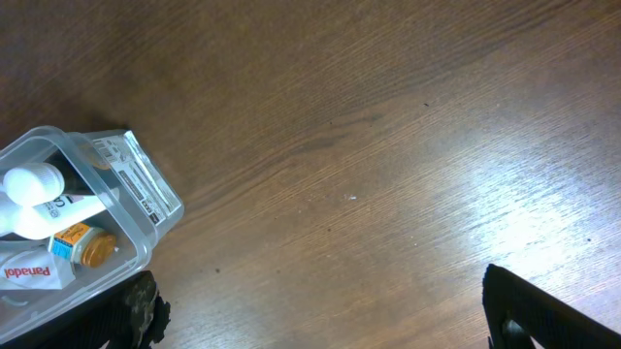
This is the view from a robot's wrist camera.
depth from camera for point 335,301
14.4 inches.
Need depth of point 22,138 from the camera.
9.1 inches.
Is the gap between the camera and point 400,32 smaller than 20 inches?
Yes.
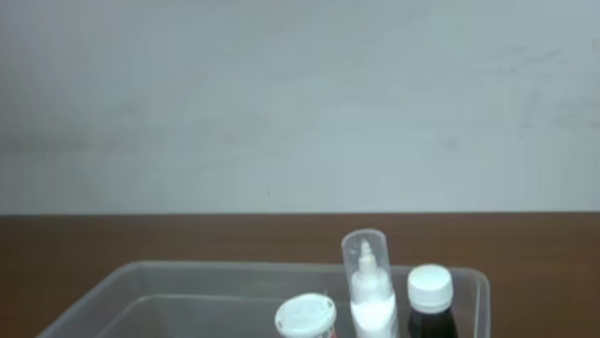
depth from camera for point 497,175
24.2 inches.
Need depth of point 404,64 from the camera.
23.9 inches.
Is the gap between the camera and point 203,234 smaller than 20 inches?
No.
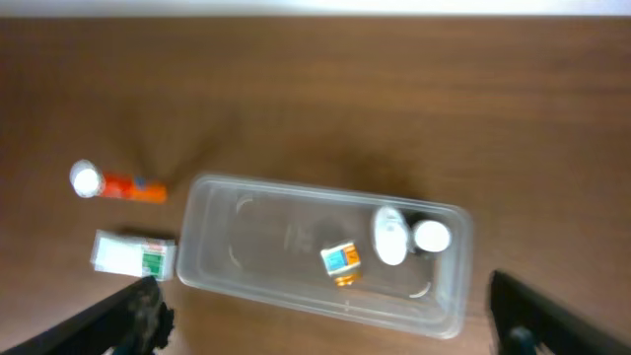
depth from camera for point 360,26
19.4 inches.
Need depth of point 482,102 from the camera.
17.3 inches.
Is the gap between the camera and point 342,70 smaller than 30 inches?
Yes.
